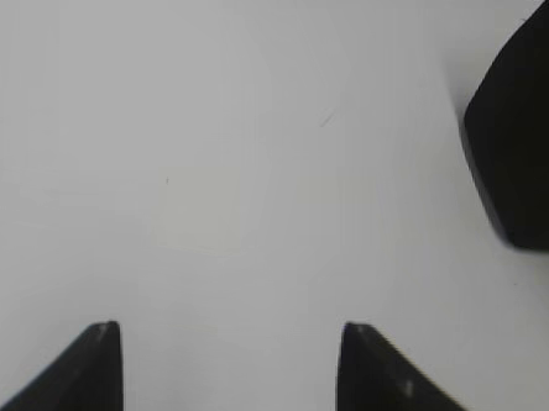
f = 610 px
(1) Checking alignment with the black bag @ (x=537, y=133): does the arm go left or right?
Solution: right
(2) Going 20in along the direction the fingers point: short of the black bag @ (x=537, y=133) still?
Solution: nope
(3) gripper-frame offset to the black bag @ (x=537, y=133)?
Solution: right by 8.2in / down by 1.1in / forward by 11.7in
